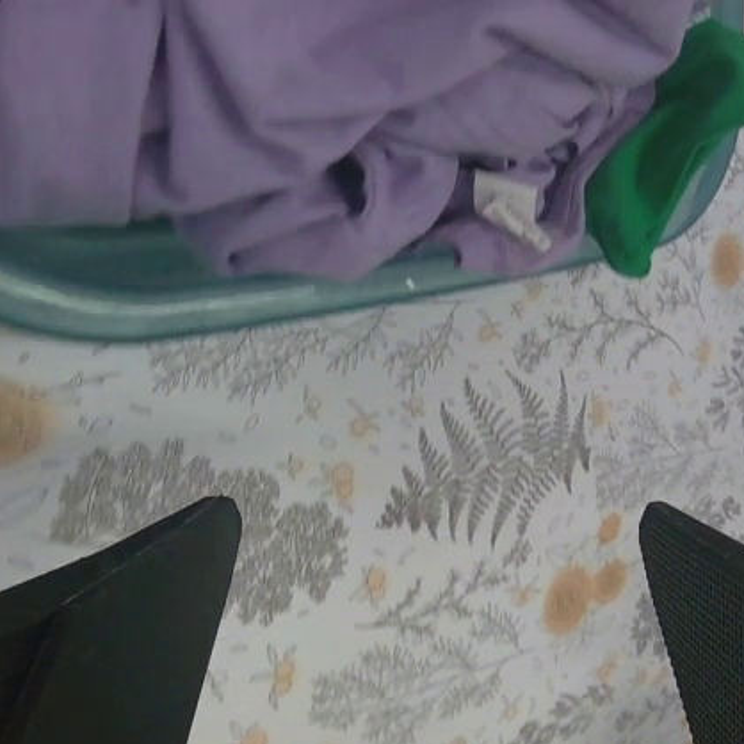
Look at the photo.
(1) Tell me the sideways offset of the purple fabric at column 207, row 114 relative to the end effector. (Unit: inches) Round it. Digits only. Count right as positive.
Solution: -2
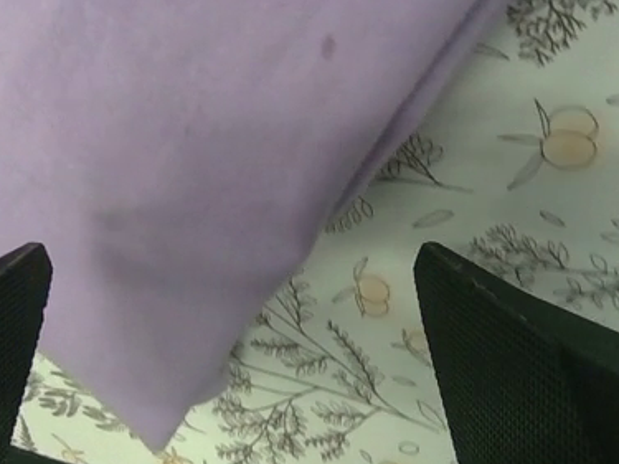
(2) Tell me the sideways offset of the purple fabric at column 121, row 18 relative to the end effector. (Unit: inches) Round it. Digits only. Use signs: + is right.
Solution: -1
